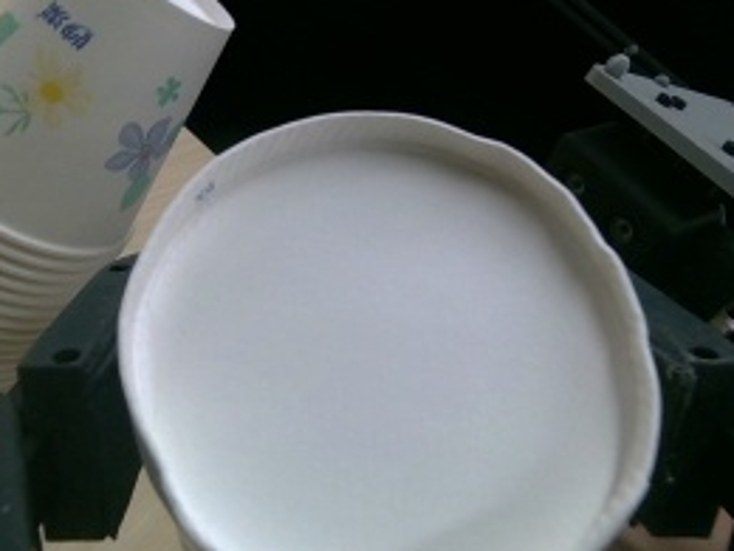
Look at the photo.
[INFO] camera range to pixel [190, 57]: 16 centimeters
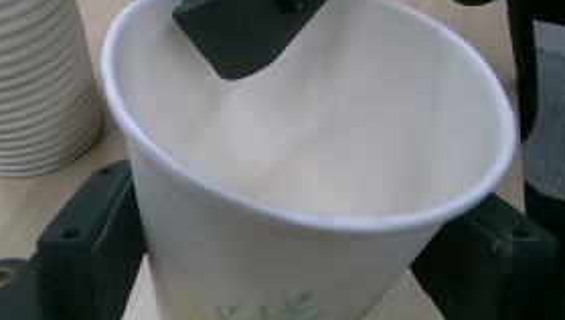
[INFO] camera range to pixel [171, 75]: 8 centimeters
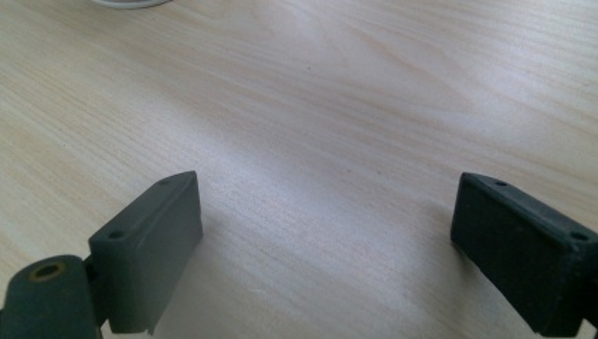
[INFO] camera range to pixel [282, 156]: 12 centimeters
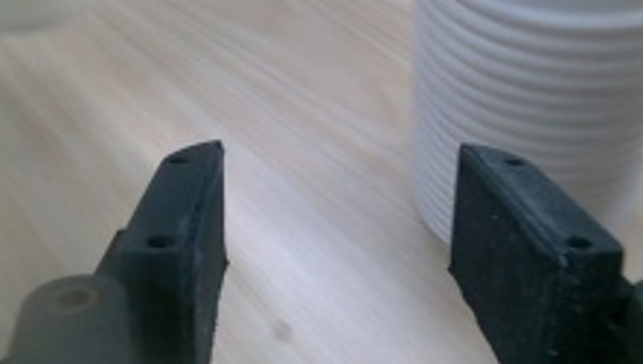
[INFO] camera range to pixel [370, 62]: 27 centimeters
